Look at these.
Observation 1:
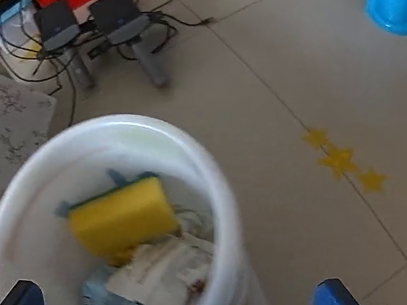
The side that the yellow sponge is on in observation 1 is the left.
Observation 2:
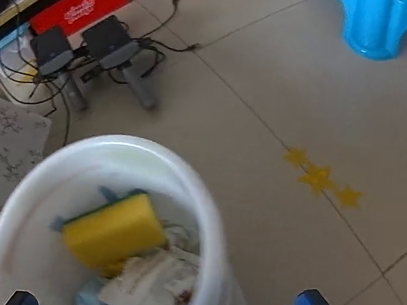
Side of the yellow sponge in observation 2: left.
